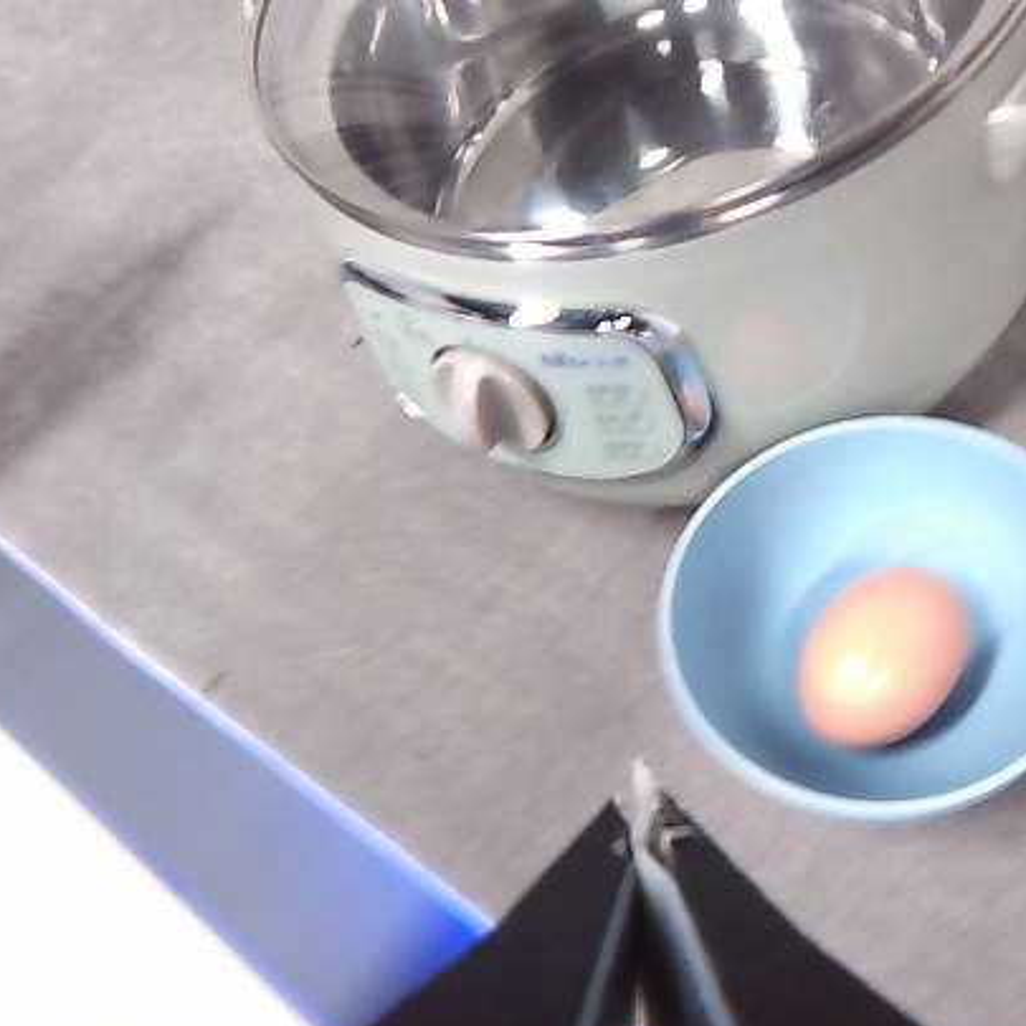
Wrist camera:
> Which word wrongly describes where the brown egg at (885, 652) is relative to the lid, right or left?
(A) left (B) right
(A) left
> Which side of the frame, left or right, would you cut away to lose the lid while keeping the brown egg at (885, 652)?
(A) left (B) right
(A) left
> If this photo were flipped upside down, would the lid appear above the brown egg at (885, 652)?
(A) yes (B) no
(B) no
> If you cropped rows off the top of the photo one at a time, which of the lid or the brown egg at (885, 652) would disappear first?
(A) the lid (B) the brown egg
(A) the lid
